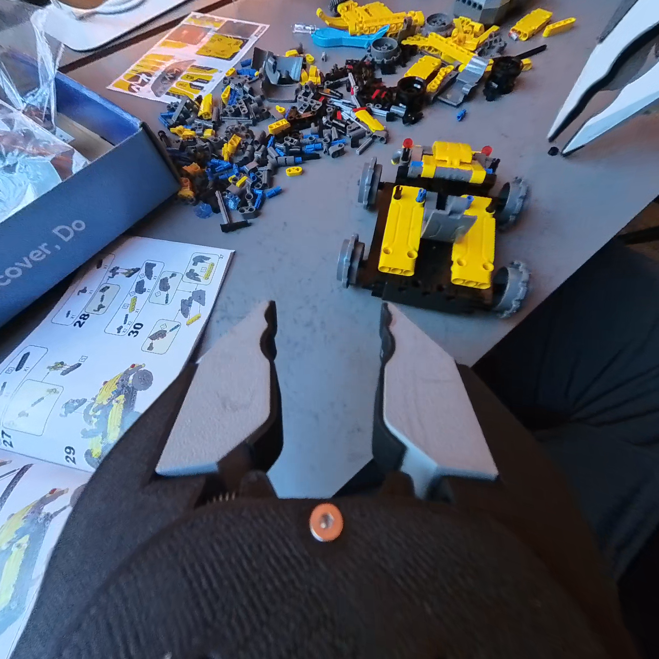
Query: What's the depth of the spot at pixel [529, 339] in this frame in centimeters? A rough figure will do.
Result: About 35 centimetres.
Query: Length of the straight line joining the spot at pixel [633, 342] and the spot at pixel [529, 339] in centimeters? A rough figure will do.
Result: About 9 centimetres.
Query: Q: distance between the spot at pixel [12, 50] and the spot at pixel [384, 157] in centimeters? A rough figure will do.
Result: About 33 centimetres.
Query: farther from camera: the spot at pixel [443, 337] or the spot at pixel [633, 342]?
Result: The spot at pixel [633, 342].
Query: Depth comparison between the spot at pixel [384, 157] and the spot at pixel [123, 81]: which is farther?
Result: The spot at pixel [123, 81].
